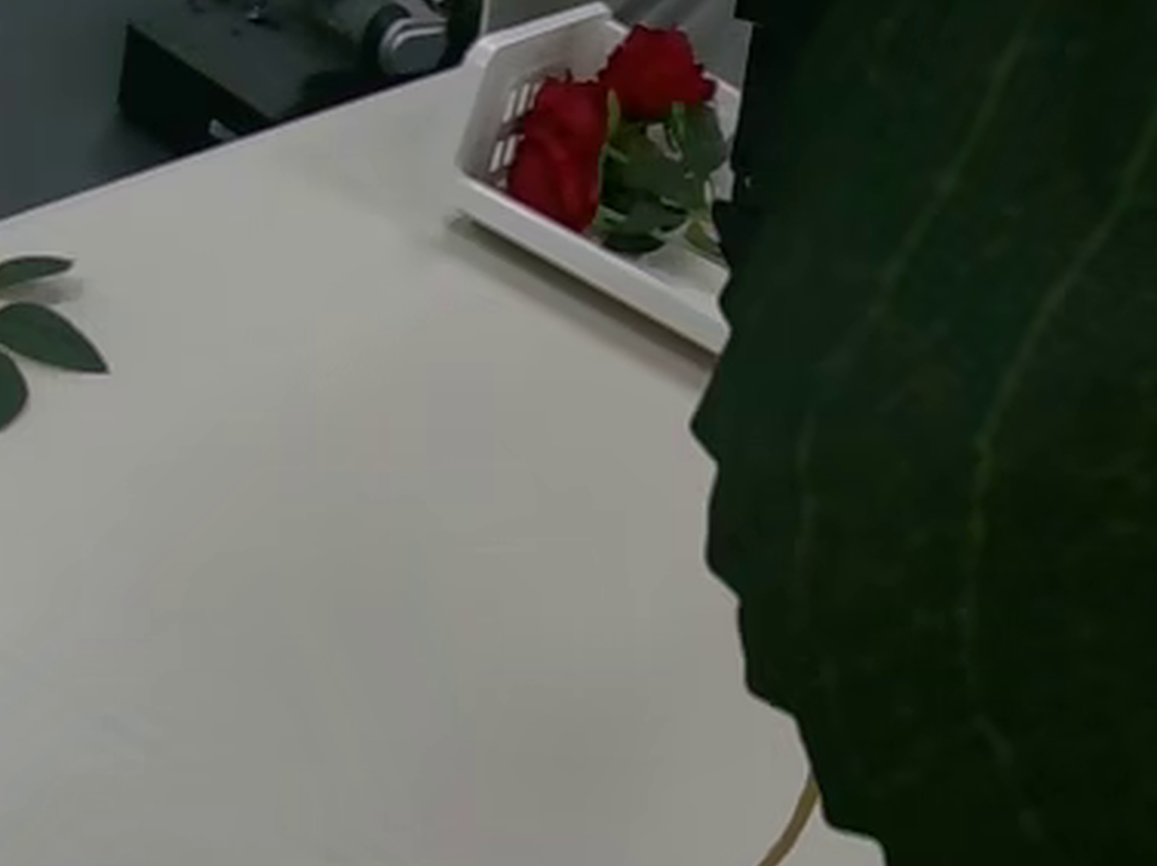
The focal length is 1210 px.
**Question:** Where along the depth axis is the red flower @ 646,72, counting from the camera, in mm?
**Answer:** 891 millimeters.

**Question:** The red flower @ 646,72: how wide, in mm?
**Answer:** 63 millimeters.

